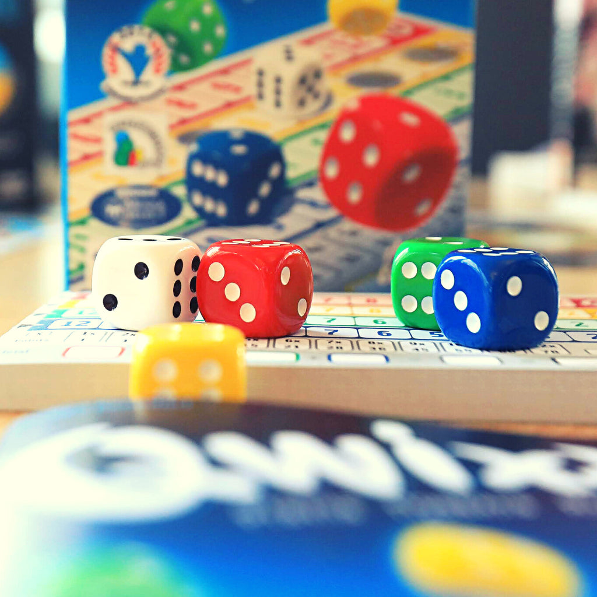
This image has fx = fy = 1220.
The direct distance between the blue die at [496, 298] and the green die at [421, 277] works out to 0.9 inches.
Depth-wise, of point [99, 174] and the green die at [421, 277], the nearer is the green die at [421, 277].
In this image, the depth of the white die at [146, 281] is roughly 7.8 inches.
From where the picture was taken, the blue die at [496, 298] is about 7.3 inches away.
